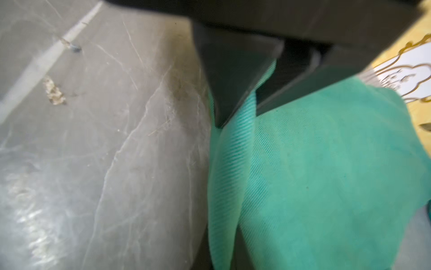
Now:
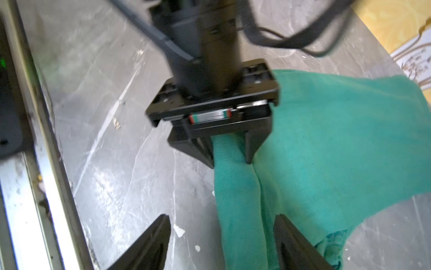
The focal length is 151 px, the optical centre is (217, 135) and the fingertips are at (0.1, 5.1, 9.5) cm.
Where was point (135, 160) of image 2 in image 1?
[104, 183]
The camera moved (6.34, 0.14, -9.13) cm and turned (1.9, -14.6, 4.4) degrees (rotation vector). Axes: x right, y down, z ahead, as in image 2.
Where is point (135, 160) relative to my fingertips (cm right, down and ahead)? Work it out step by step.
Match in image 1: (104, 183)
Lens distortion: small
With the camera's turn undone = (104, 183) rotated by (-1.9, 14.6, -4.4) degrees = (158, 188)
Disparity in y = 188 - 160 = 28 px
Pixels from centre = 188 - 135 = 53 px
Depth = (focal length · move down - pixels from centre · move ahead) / disparity = (151 · 0.14 - 53 · (-9.13)) / 28 = (21.14 - (-483.89)) / 28 = 505.03 / 28 = 18.0 cm
Right of the camera ≈ -9.8 cm
Down from the camera ≈ 2.8 cm
From the fingertips = (right, down, depth) - fingertips = (-9.8, 2.8, 18.0) - (0.1, 5.1, 9.5) = (-9.9, -2.3, 8.5) cm
Between the fingers? no
